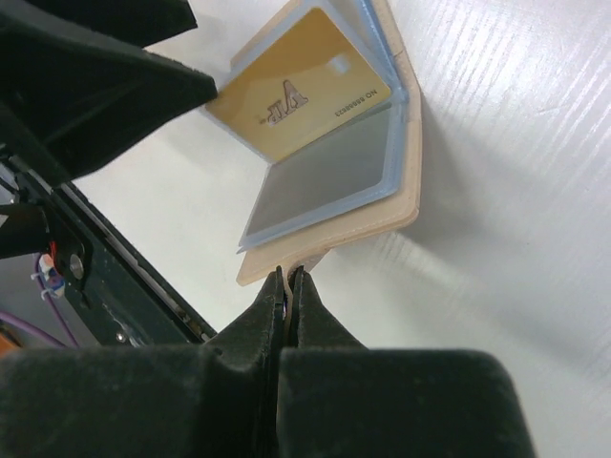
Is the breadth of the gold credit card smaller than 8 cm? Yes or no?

yes

